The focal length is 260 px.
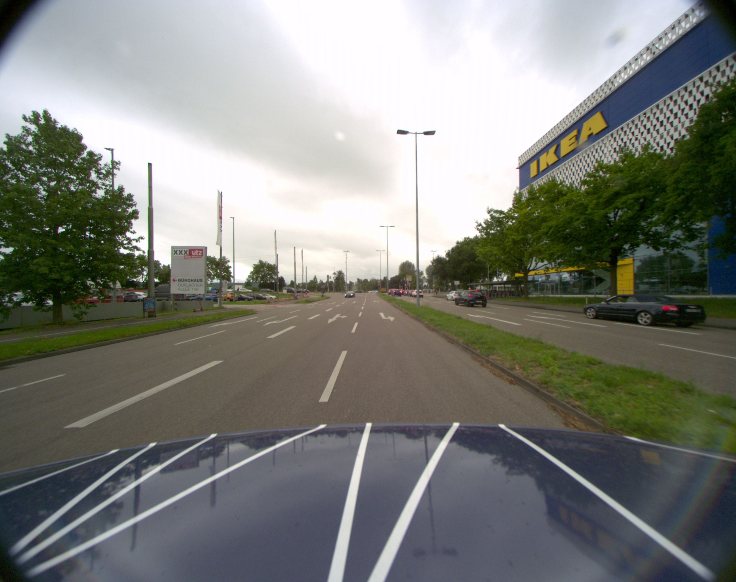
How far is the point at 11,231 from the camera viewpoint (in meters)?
12.5

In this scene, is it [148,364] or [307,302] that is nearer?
[148,364]

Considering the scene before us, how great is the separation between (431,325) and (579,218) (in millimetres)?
17020

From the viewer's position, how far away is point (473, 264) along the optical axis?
168 ft

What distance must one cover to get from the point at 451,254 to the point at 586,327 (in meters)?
47.0

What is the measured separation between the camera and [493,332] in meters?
8.47

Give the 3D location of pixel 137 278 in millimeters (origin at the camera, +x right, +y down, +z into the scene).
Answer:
(-12991, -859, 14452)

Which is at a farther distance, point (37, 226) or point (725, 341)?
point (37, 226)

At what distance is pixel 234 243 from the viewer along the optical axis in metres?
40.7

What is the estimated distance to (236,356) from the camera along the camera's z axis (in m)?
7.20

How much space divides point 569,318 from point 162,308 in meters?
34.2

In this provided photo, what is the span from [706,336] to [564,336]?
5874mm

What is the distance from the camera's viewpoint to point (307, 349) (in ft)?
24.9

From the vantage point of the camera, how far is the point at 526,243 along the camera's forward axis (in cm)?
3273

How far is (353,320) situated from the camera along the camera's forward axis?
46.4 ft

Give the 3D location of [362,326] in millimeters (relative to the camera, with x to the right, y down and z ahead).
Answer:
(-331, 1539, 12346)

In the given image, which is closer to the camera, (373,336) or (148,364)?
(148,364)

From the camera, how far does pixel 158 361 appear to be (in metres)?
7.03

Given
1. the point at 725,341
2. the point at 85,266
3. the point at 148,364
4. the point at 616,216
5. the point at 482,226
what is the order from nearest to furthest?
the point at 148,364
the point at 725,341
the point at 85,266
the point at 616,216
the point at 482,226

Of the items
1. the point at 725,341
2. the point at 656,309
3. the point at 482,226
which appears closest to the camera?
the point at 725,341

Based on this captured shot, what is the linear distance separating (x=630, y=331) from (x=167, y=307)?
114 ft

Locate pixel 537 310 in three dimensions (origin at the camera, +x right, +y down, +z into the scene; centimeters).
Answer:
(1396, 136, 2150)

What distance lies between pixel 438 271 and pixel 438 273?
3.01 ft
